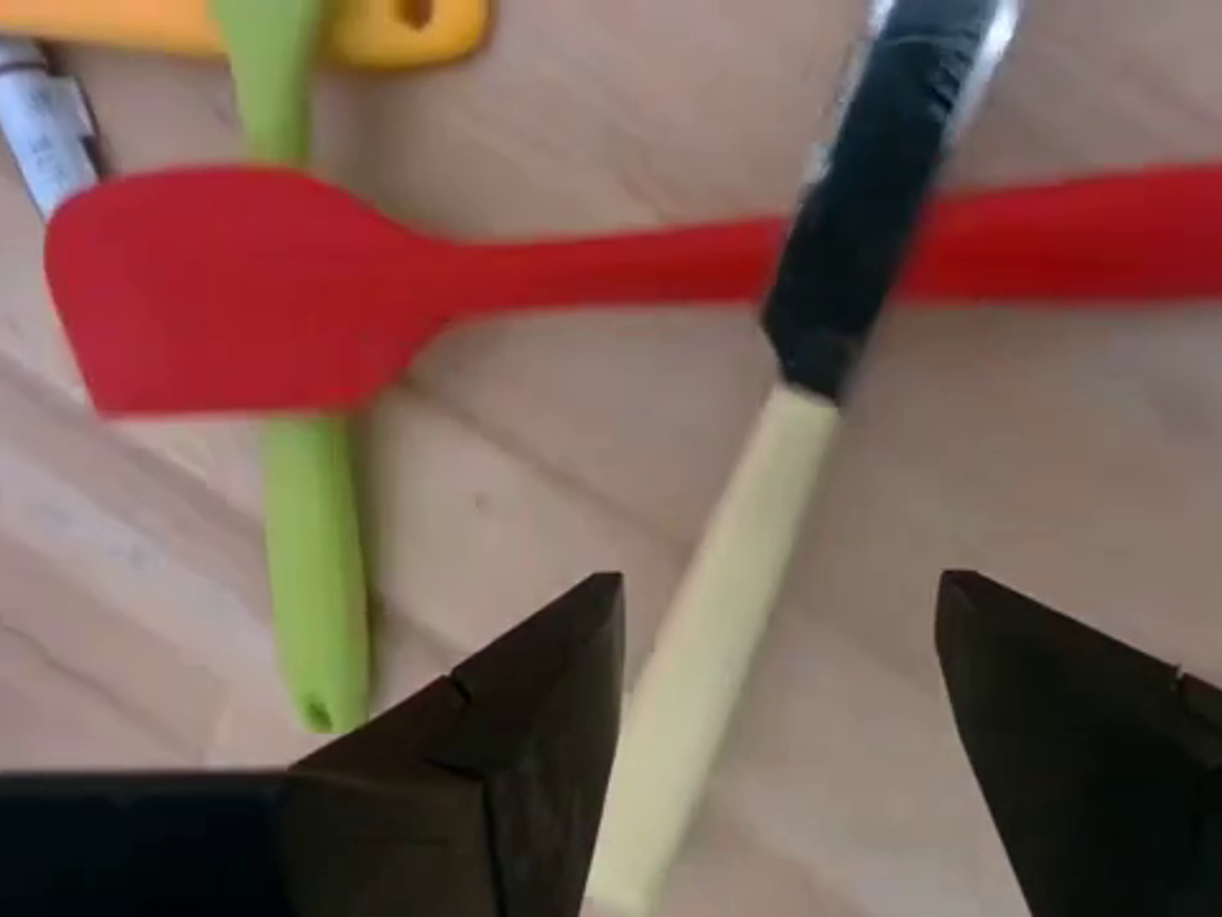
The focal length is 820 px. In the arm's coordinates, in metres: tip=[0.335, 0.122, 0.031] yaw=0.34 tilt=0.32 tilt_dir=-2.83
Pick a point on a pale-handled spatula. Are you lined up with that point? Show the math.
Pale-handled spatula: pixel (734, 546)
Spot straight below the gripper: (824, 505)
Error right in the image ~ -0.013 m
Error up in the image ~ -0.003 m
Image right, in the arm's axes = (cos(yaw), sin(yaw)) = (cos(0.34), sin(0.34)) = (0.943, 0.333)
Image up, in the arm's axes = (-sin(yaw), cos(yaw)) = (-0.333, 0.943)
Move = error right * image right + error up * image up = -0.013 * (0.943, 0.333) + (-0.003) * (-0.333, 0.943) = (-0.011, -0.007) m
Goal = tip + move = (0.335, 0.122) + (-0.011, -0.007) = (0.324, 0.115) m
Length of the move = sqrt((-0.011)**2 + (-0.007)**2) = 0.013 m
Lined up (within 0.02 m)? 0.013 < 0.02, so yes
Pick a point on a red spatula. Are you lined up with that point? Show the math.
Red spatula: pixel (520, 266)
Spot straight below the gripper: (824, 505)
Error right in the image ~ -0.046 m
Error up in the image ~ 0.040 m
Image right, in the arm's axes = (cos(yaw), sin(yaw)) = (cos(0.34), sin(0.34)) = (0.943, 0.333)
Image up, in the arm's axes = (-sin(yaw), cos(yaw)) = (-0.333, 0.943)
Move = error right * image right + error up * image up = -0.046 * (0.943, 0.333) + 0.040 * (-0.333, 0.943) = (-0.057, 0.022) m
Goal = tip + move = (0.335, 0.122) + (-0.057, 0.022) = (0.278, 0.144) m
Length of the move = sqrt((-0.057)**2 + 0.022**2) = 0.061 m
Lined up (within 0.02 m)? 0.061 >= 0.02, so no
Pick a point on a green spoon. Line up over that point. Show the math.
Green spoon: pixel (301, 459)
Spot straight below the gripper: (824, 505)
Error right in the image ~ -0.094 m
Error up in the image ~ 0.004 m
Image right, in the arm's axes = (cos(yaw), sin(yaw)) = (cos(0.34), sin(0.34)) = (0.943, 0.333)
Image up, in the arm's axes = (-sin(yaw), cos(yaw)) = (-0.333, 0.943)
Move = error right * image right + error up * image up = -0.094 * (0.943, 0.333) + 0.004 * (-0.333, 0.943) = (-0.090, -0.028) m
Goal = tip + move = (0.335, 0.122) + (-0.090, -0.028) = (0.245, 0.094) m
Length of the move = sqrt((-0.090)**2 + (-0.028)**2) = 0.094 m
Lined up before moving (within 0.02 m)? 0.094 >= 0.02, so no
